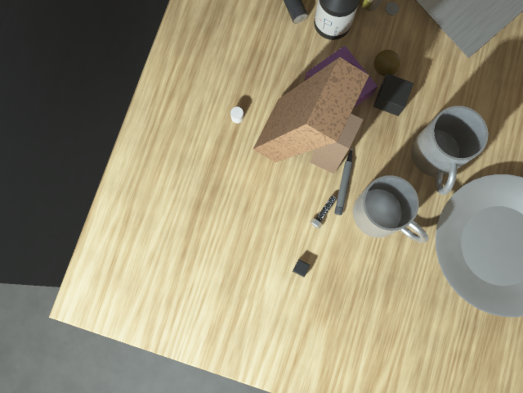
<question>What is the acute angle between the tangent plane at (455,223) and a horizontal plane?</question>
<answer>25 deg</answer>
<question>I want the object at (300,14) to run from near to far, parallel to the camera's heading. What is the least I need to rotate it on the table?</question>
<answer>24 deg</answer>
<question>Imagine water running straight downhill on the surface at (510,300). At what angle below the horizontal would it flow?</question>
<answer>28 deg</answer>
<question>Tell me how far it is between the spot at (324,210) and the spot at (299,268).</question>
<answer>4 in</answer>
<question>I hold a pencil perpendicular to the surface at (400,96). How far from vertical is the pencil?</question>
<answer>0 deg</answer>
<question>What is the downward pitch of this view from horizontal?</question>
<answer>80 deg</answer>
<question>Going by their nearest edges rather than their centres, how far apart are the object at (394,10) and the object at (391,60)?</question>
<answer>3 in</answer>
